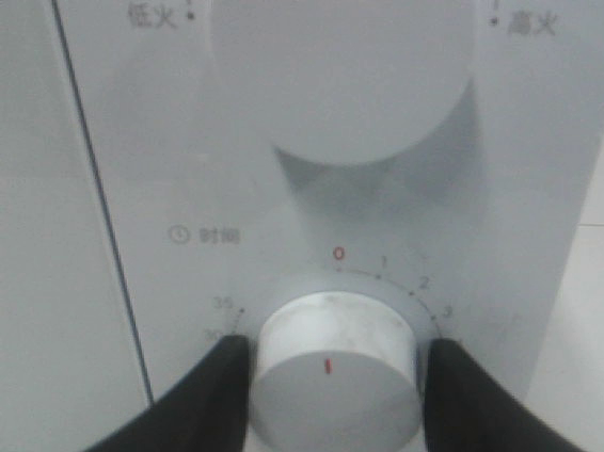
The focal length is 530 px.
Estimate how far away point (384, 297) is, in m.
0.11
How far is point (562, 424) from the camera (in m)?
0.23
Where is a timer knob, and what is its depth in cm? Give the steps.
Position in the image: (336, 384)
Edges: (253, 378), (418, 378)
Apparent size = 418 - 253 = 165 px
Real size ~ 3.3 cm
Distance = focal length * real size / apparent size = 530 * 3.3 / 165 = 10.6 cm
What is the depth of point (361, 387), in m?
0.10
